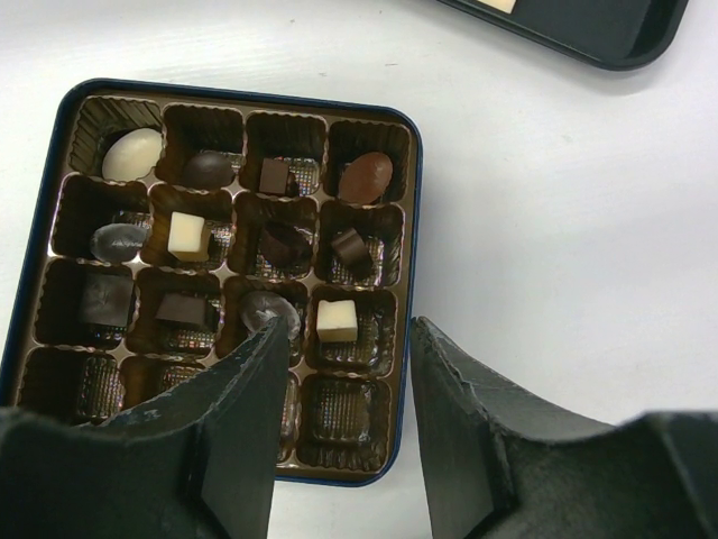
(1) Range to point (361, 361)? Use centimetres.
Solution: approx. 26.8 cm
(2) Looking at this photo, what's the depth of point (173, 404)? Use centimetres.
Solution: approx. 8.2 cm
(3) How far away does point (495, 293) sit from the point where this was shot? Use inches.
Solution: approx. 11.3 in
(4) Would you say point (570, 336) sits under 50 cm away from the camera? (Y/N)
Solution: Y
